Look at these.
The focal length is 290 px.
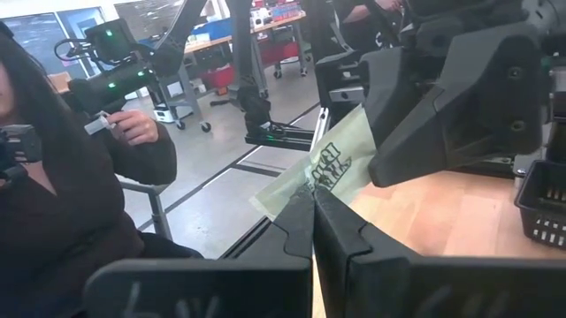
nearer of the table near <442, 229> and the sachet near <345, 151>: The sachet.
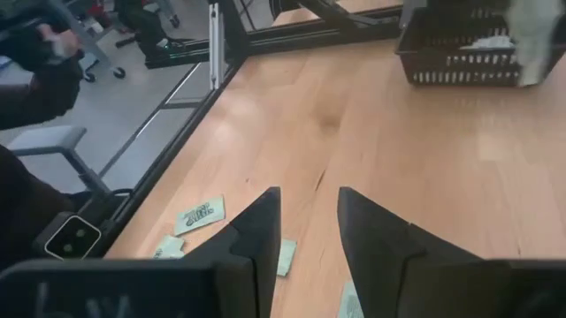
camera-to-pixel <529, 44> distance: 269 millimeters.
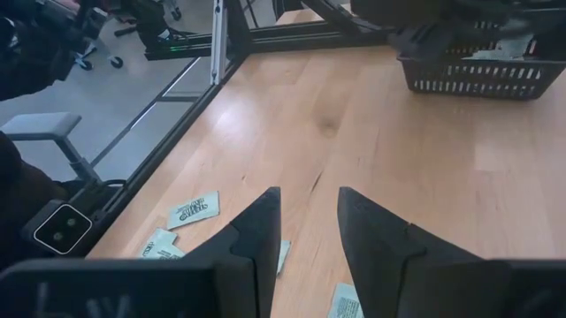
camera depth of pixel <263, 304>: 72 millimeters.
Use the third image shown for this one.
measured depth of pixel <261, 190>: 322 millimeters.
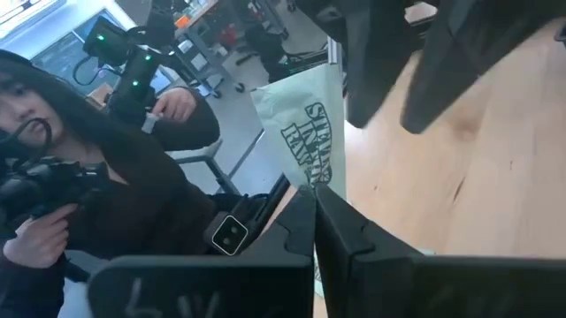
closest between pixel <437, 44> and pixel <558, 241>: Pixel <437, 44>.
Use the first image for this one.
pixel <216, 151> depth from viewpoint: 3225 millimeters.
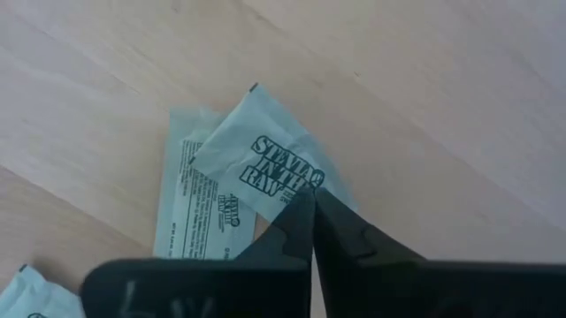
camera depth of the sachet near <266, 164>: 103 millimeters.
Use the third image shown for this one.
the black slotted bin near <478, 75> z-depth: 306 millimeters.
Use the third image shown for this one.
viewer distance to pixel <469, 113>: 317 millimeters.
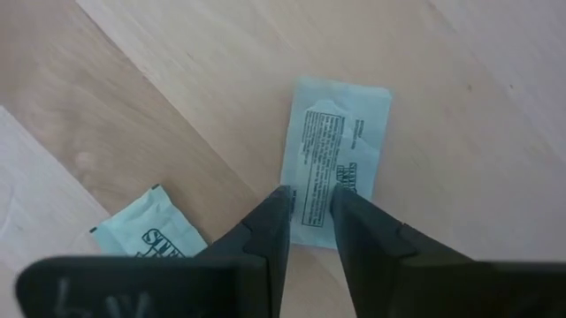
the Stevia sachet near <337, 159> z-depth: 105 millimeters.
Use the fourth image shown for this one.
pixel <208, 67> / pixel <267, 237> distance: 4279 millimeters.
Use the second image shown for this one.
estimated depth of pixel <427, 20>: 393 millimeters.
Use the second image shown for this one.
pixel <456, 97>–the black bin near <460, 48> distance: 55 millimeters.
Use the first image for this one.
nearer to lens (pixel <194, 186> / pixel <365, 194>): Pixel <365, 194>.
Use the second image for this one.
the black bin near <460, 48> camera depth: 299 millimeters.
